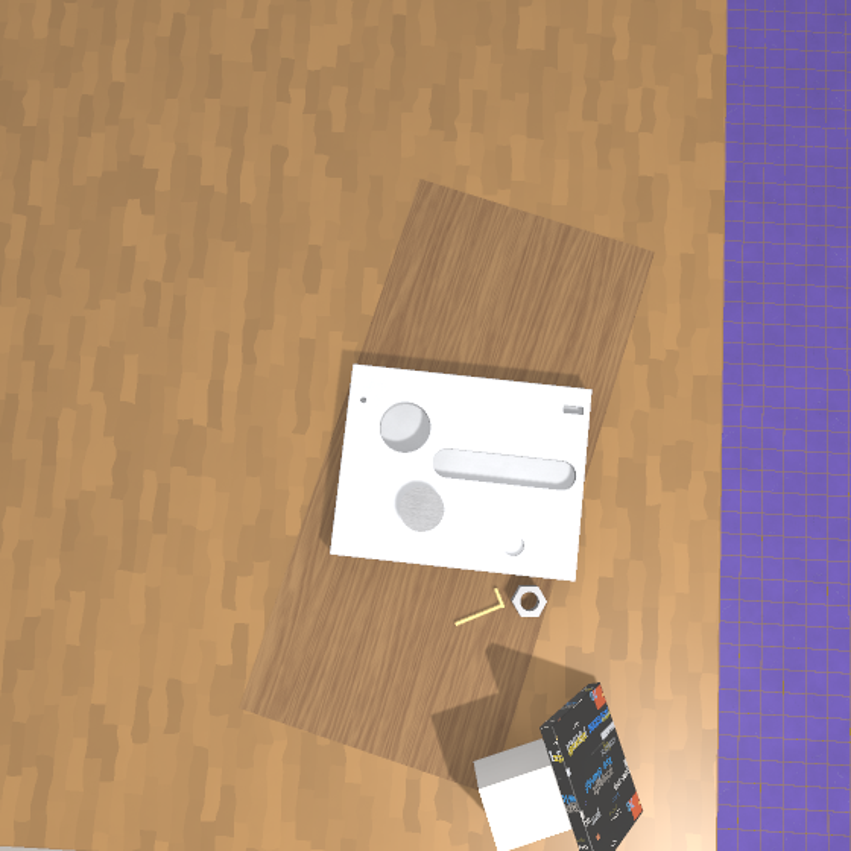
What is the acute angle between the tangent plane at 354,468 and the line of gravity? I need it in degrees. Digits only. 90
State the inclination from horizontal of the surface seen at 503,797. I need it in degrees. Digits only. 0
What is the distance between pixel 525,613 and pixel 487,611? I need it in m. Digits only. 0.033
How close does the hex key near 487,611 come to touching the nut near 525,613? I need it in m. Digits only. 0.007
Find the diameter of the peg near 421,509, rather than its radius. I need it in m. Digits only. 0.038
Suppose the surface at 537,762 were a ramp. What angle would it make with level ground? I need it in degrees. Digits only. 89
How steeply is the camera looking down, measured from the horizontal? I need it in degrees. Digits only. 83
